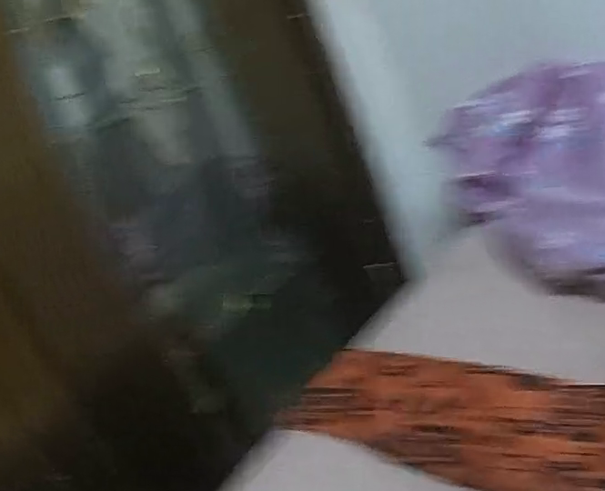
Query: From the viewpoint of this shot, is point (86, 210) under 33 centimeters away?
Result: no
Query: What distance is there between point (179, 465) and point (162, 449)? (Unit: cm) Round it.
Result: 4 centimeters
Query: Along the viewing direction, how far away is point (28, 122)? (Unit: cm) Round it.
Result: 69 centimeters
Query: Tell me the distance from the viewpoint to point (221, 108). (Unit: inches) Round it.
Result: 37 inches
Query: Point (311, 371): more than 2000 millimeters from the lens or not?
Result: no
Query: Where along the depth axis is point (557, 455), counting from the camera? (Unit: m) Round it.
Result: 0.34 meters
